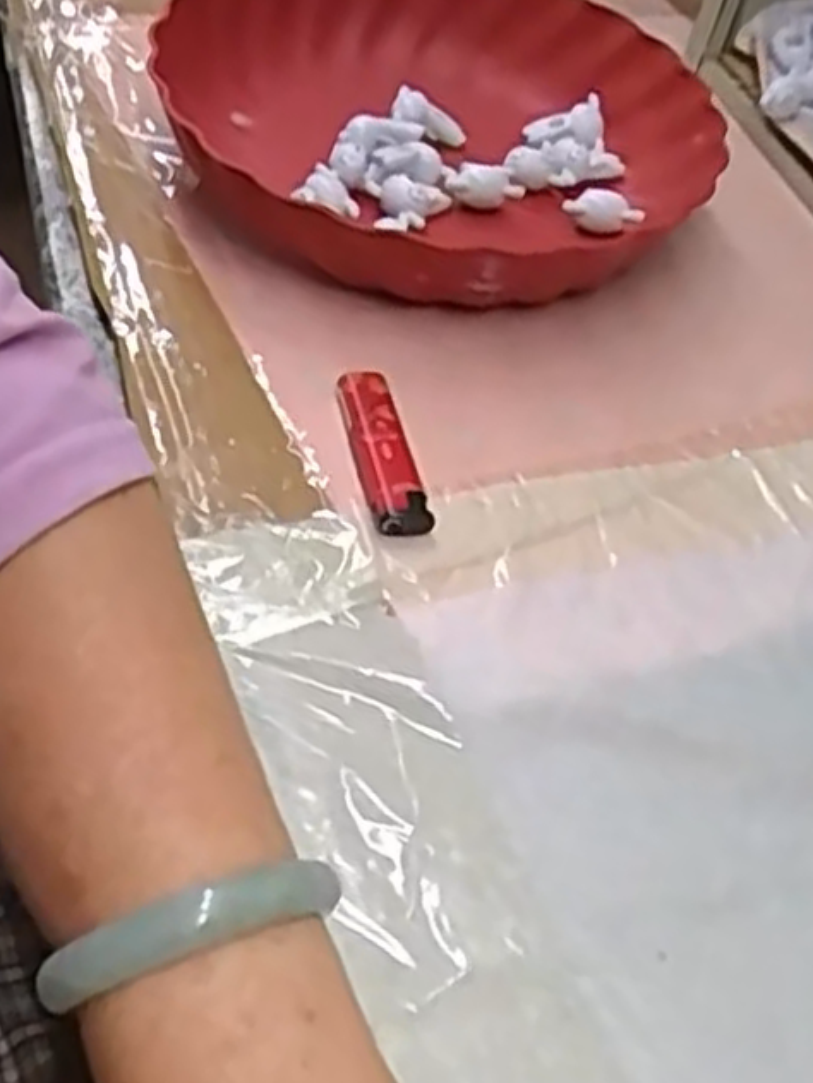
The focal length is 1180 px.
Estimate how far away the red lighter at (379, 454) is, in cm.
40.9
